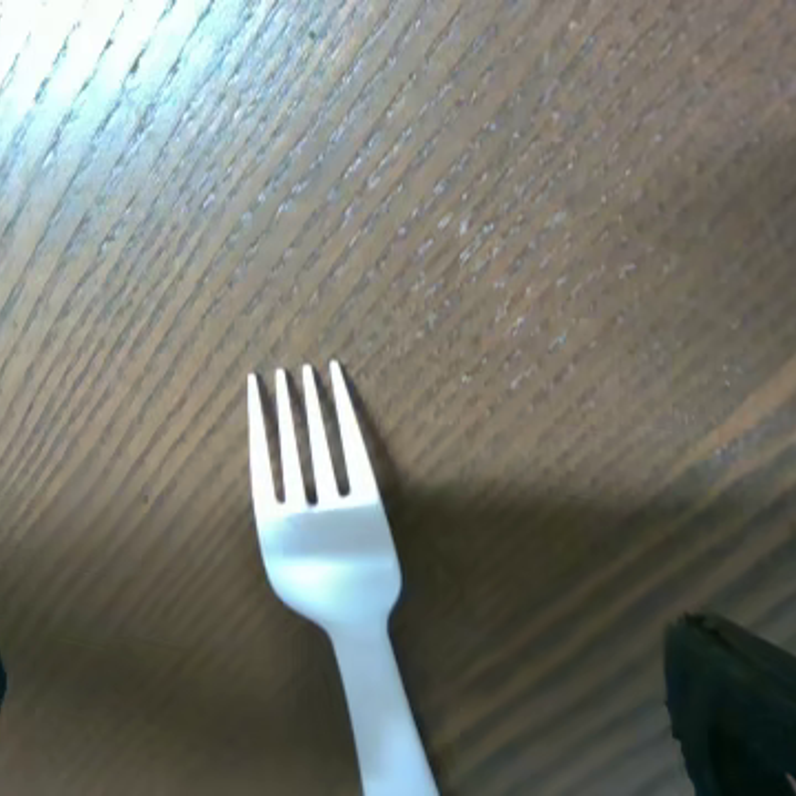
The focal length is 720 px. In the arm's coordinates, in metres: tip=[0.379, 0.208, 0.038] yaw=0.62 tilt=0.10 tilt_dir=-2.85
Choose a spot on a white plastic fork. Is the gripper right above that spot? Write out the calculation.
White plastic fork: at (326, 538)
Where the gripper would land: (341, 489)
Gap right in the picture ~ -0.002 m
Gap up in the picture ~ -0.010 m
Picture right, in the arm's axes = (cos(yaw), sin(yaw)) = (cos(0.62), sin(0.62)) = (0.814, 0.581)
Picture up, in the arm's axes = (-sin(yaw), cos(yaw)) = (-0.581, 0.814)
Move = gap right * picture right + gap up * picture up = -0.002 * (0.814, 0.581) + (-0.010) * (-0.581, 0.814) = (0.004, -0.009) m
New position = tip + move = (0.379, 0.208) + (0.004, -0.009) = (0.383, 0.199) m
Length of the move = sqrt(0.004**2 + (-0.009)**2) = 0.010 m
Lined up (within 0.02 m)? 0.010 < 0.02, so yes
